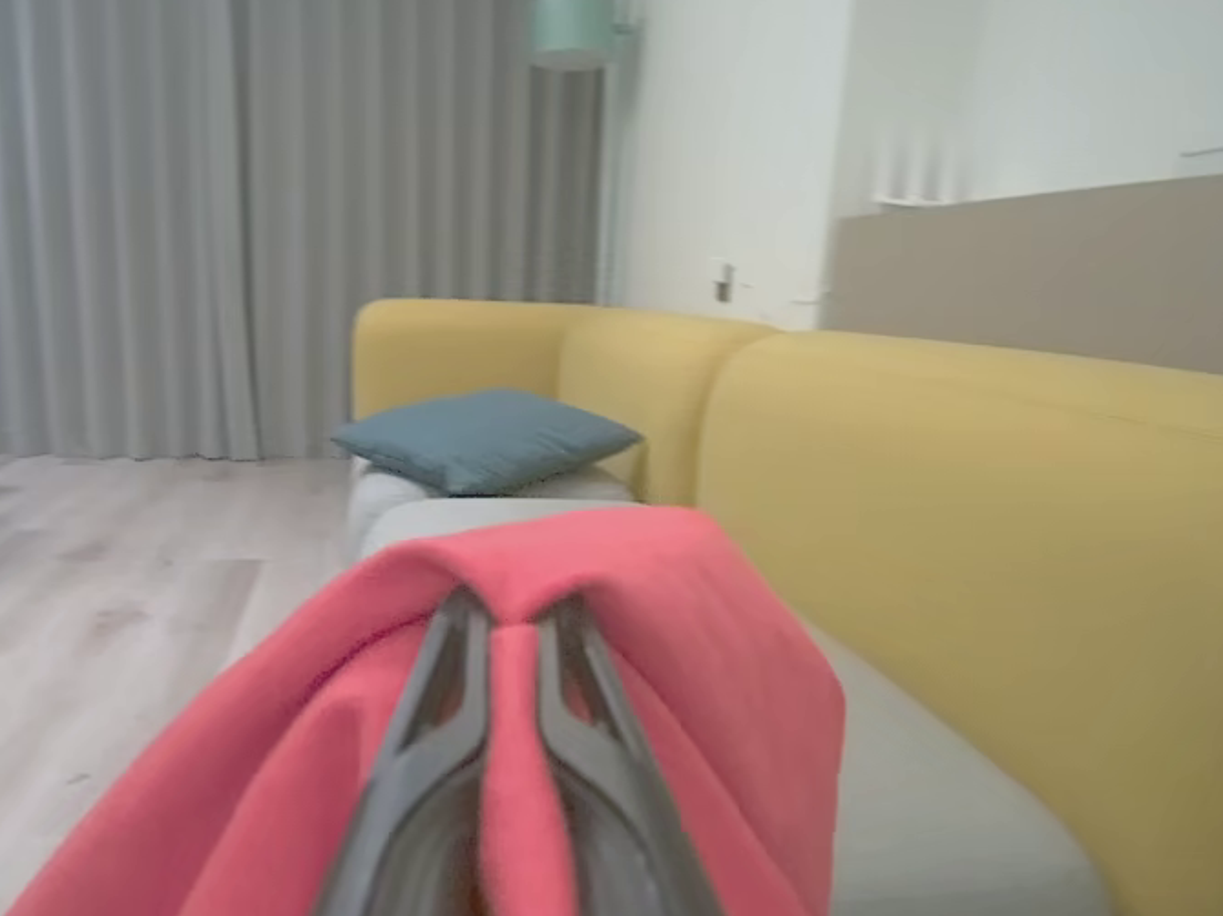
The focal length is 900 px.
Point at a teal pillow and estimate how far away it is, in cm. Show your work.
Position in the image: (484, 444)
Edge pixels: (372, 463), (615, 422)
Span in the image = sqrt((615 - 372)^2 + (463 - 422)^2) = 246 px
Actual span: about 50.1 cm
Depth = focal length * actual span / span in the image = 900 * 50.1 / 246 = 183.3 cm
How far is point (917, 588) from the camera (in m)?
0.970
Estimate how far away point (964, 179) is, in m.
1.758
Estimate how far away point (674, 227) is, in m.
2.705
